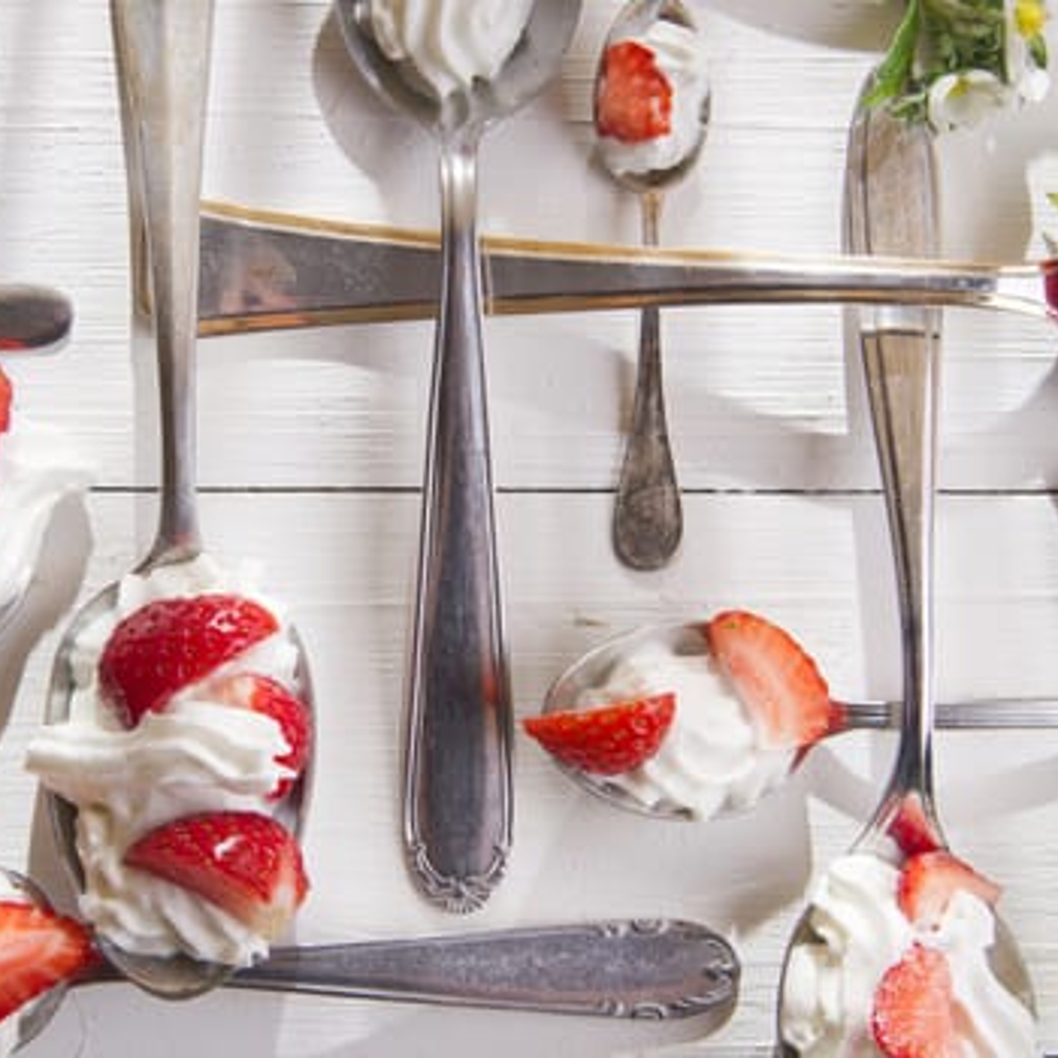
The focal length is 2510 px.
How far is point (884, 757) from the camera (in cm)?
46.9
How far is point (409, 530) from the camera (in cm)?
46.4
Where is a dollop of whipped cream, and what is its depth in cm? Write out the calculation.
Location: (164, 775)
Opposite edges: (143, 953), (188, 563)
Size in pixels = sqrt((188 - 143)^2 + (953 - 563)^2) = 393 px
Actual size ≈ 6.7 cm
Distance = focal length * actual size / size in pixels = 2510 * 6.7 / 393 = 42.8 cm
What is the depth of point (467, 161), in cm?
45.9
